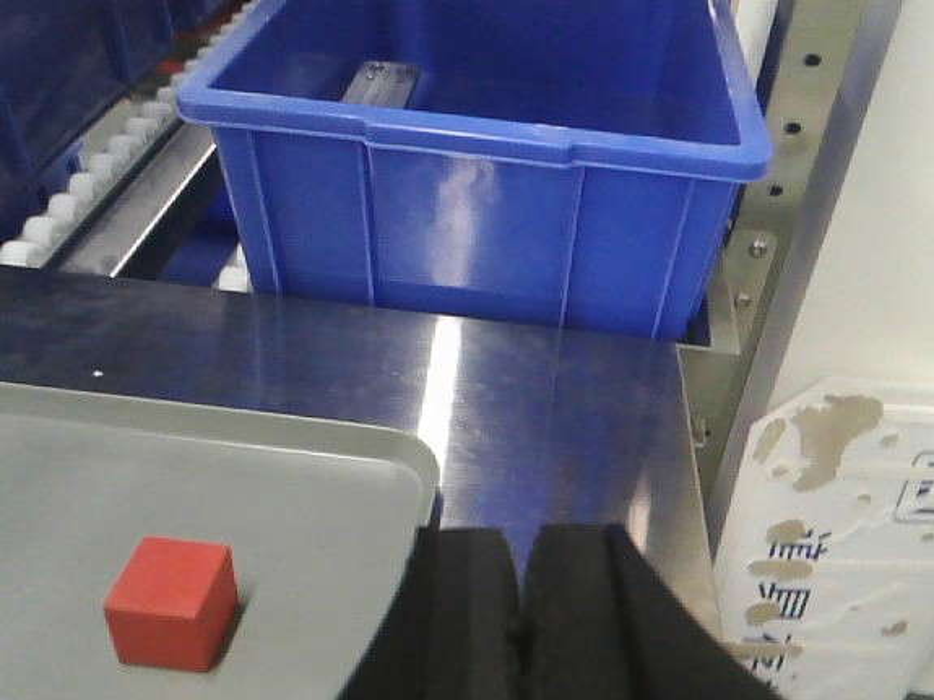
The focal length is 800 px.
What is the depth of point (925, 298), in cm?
78.1
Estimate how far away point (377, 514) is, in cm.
39.7
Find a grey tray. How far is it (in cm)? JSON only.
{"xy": [315, 502], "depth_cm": 39.9}
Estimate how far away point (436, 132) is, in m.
0.466
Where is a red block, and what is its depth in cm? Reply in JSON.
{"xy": [171, 604], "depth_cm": 29.9}
